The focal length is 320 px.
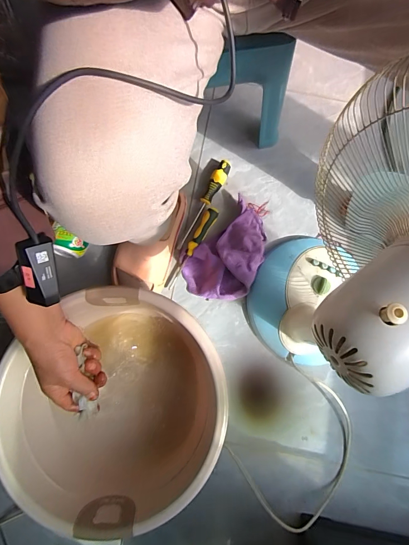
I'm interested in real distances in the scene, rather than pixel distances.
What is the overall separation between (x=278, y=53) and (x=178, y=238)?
1.265ft

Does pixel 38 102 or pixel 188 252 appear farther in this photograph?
pixel 188 252

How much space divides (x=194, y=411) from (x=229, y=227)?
1.211 ft

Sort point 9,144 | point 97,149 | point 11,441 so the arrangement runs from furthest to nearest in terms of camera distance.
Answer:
point 11,441
point 9,144
point 97,149

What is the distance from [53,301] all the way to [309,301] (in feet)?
1.52

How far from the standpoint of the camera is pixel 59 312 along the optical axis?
1.382 feet

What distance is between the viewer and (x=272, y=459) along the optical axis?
0.65 meters

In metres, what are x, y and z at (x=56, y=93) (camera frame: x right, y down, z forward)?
(-0.107, -0.129, 0.224)

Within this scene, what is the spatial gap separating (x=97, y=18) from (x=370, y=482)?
2.744ft

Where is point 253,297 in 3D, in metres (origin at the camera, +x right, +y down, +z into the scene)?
(0.102, 0.052, 0.666)

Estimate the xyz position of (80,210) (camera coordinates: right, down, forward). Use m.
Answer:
(-0.093, -0.047, 0.238)

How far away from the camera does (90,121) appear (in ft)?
0.72

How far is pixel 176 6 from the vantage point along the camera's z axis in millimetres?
286

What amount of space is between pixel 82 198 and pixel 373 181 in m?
0.36

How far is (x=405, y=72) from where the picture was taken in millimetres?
321

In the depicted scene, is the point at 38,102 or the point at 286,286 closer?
the point at 38,102

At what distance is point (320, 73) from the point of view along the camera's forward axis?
744mm

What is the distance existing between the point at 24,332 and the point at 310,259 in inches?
20.33

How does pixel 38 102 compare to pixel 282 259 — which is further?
pixel 282 259

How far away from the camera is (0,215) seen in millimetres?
308

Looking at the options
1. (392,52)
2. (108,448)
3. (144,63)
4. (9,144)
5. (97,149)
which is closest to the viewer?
(97,149)

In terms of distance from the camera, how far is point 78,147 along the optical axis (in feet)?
0.72

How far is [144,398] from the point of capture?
0.64 meters
